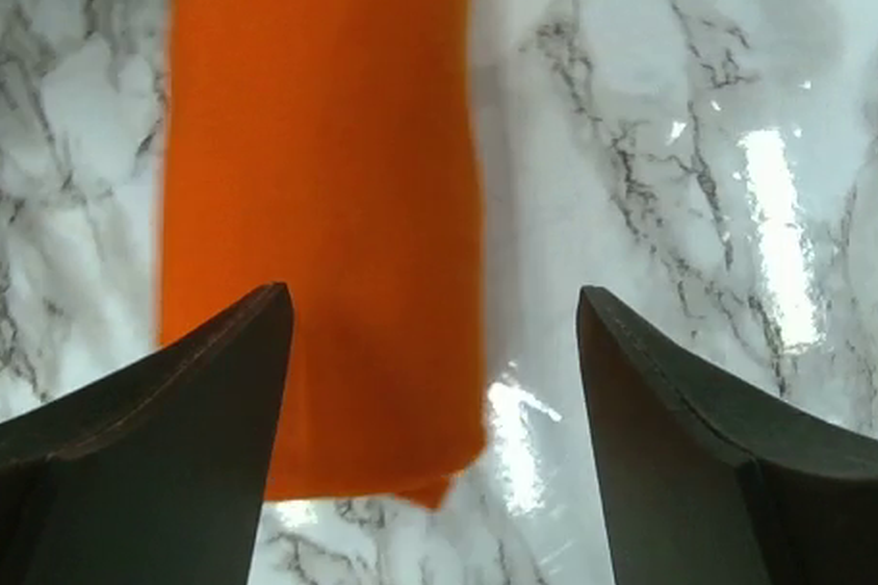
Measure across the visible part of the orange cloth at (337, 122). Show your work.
Actual span ≈ 7.9 cm
Opposite edges: (170, 124), (468, 121)
Apparent span = √((468 - 170)² + (124 - 121)²) = 298 px
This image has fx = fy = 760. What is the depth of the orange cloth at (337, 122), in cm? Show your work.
Depth = focal length · actual span / apparent span = 760 · 7.9 / 298 = 20.1 cm
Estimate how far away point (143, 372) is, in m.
0.099
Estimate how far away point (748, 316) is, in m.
0.214
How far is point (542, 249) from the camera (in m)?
0.220
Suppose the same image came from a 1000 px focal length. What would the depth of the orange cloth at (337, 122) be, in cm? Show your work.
Depth = focal length · actual span / apparent span = 1000 · 7.9 / 298 = 26.5 cm
